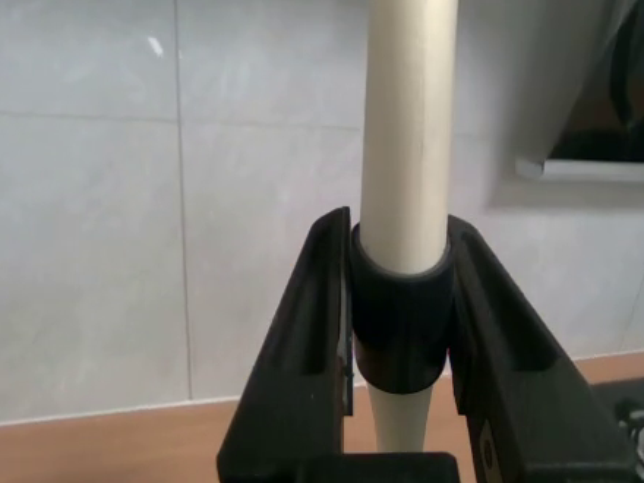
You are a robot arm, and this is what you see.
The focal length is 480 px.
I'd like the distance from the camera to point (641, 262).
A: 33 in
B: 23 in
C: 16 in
A
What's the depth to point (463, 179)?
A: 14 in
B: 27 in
B
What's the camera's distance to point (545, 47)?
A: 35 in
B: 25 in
B
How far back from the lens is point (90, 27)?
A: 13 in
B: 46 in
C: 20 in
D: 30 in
C
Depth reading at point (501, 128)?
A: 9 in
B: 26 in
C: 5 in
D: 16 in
B
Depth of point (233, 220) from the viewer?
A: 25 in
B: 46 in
A
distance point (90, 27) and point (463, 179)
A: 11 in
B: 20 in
B
